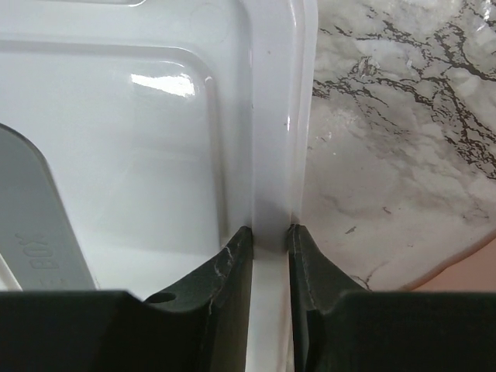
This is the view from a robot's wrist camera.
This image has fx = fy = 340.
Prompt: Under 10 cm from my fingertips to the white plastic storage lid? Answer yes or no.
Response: yes

